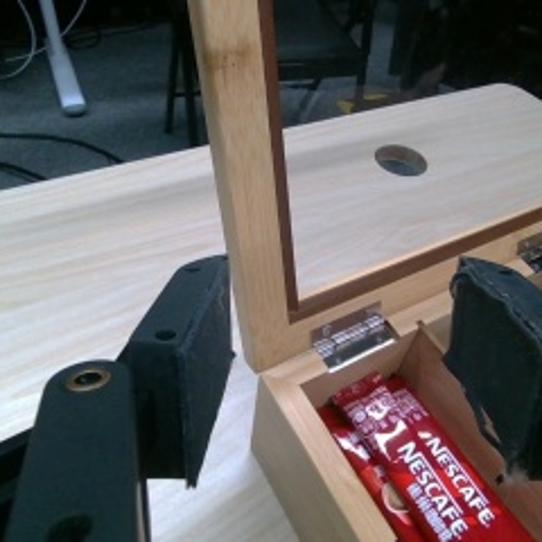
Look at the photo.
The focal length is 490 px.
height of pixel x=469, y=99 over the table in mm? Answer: Approximately 152 millimeters
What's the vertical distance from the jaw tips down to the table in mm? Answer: Approximately 163 millimeters
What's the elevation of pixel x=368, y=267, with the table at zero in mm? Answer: Approximately 95 millimeters
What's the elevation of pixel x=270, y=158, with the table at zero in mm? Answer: Approximately 153 millimeters
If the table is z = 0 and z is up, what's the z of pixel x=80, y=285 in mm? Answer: Approximately 0 millimeters
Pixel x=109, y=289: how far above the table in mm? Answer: Approximately 0 millimeters
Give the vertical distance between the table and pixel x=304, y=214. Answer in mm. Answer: Approximately 127 millimeters
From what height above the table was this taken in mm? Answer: Approximately 249 millimeters
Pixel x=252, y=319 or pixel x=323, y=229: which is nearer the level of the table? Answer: Pixel x=252, y=319
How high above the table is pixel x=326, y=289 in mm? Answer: Approximately 92 millimeters
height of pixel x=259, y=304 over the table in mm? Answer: Approximately 101 millimeters
